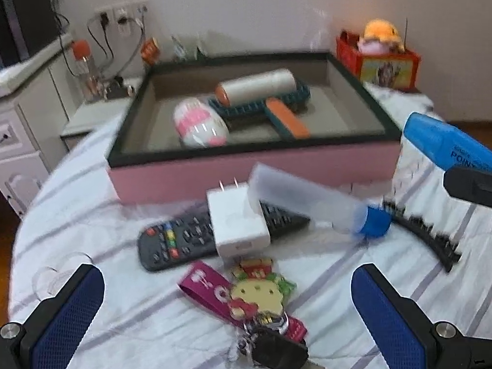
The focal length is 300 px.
In the picture, is moving to the pink box @ 352,143 from the centre a move towards or away from the left edge?
A. away from
B. towards
=> A.
Would the centre of the photo get closer to the pink box @ 352,143 if the pink box @ 352,143 were nudged slightly rightward?
A. no
B. yes
=> A.
